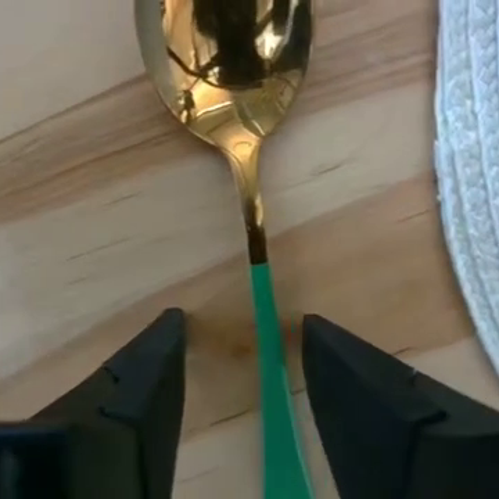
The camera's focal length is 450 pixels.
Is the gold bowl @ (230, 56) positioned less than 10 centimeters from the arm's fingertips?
yes

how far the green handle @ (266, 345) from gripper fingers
0.7 centimeters

